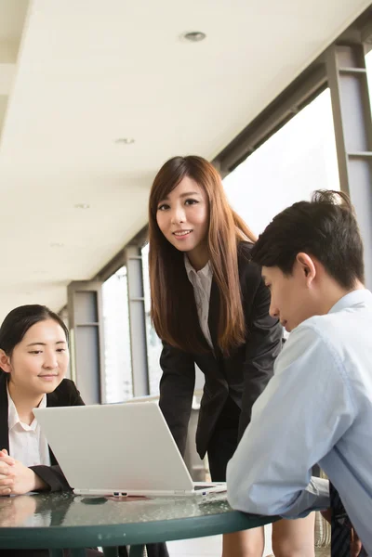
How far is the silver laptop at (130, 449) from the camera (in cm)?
138.0
